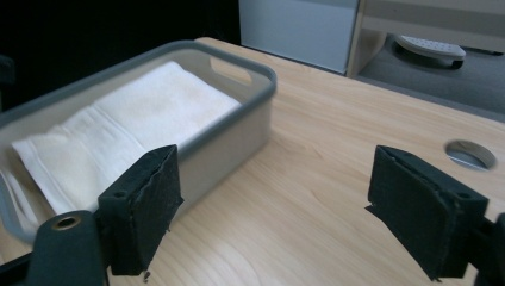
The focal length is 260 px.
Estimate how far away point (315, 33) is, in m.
1.37
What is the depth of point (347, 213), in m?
0.26
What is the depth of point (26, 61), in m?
0.83
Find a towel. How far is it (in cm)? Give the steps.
Pixel: (149, 116)
Edges: (37, 184), (217, 90)
Size in the image = sqrt((217 - 37)^2 + (184 - 90)^2) = 203 px
Real size ≈ 20.9 cm
Distance from the camera = focal length * real size / size in the image = 260 * 20.9 / 203 = 26.8 cm
